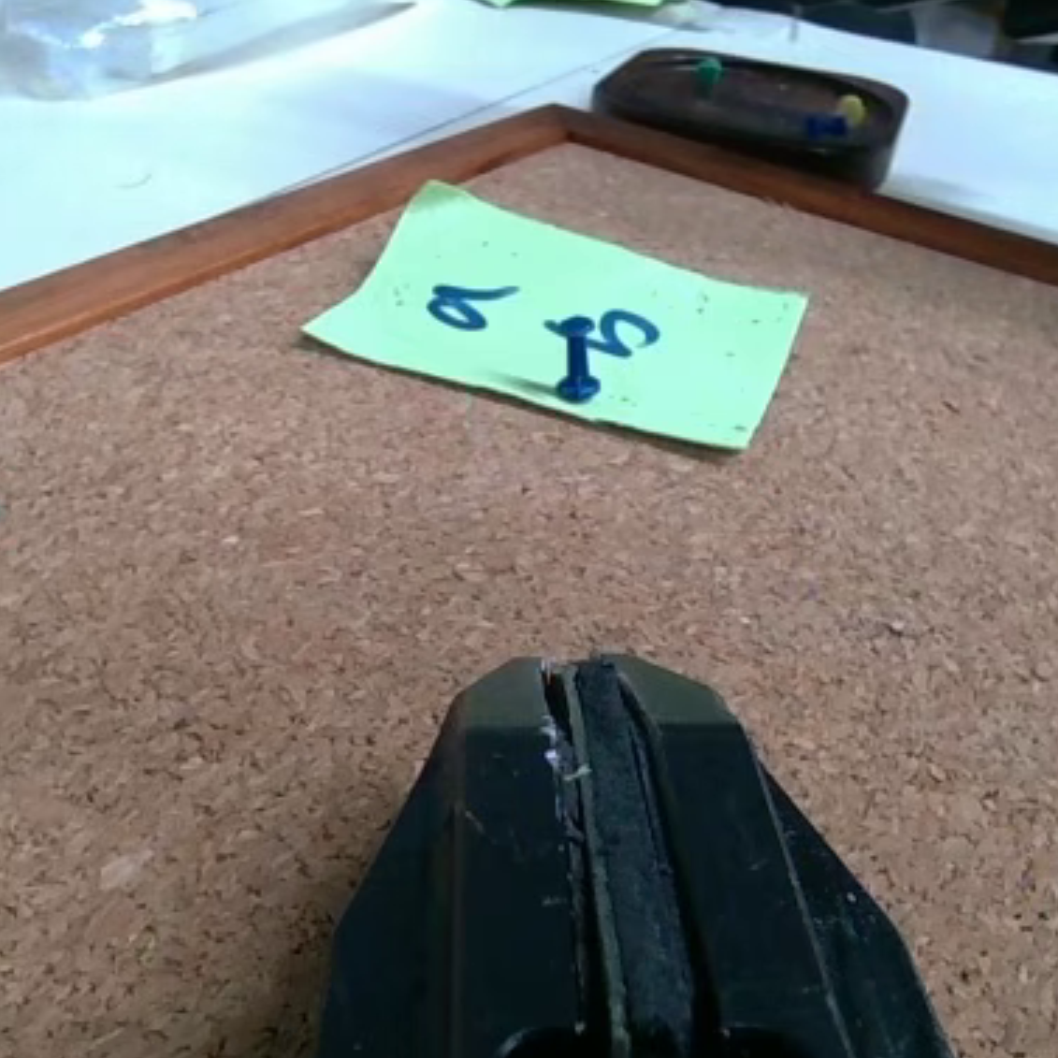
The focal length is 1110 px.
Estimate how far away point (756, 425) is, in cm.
18.3
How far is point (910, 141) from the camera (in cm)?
34.1
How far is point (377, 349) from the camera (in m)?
0.192
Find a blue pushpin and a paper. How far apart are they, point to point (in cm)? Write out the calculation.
Blue pushpin: pixel (582, 388), depth: about 18.5 cm
Paper: pixel (470, 284), depth: about 21.1 cm
Difference across the image: about 3.1 cm
Depth difference = 21.1 - 18.5 = 2.6 cm
Distance = sqrt(difference across the image^2 + depth difference^2) = sqrt(3.1^2 + 2.6^2) = 4.0 cm
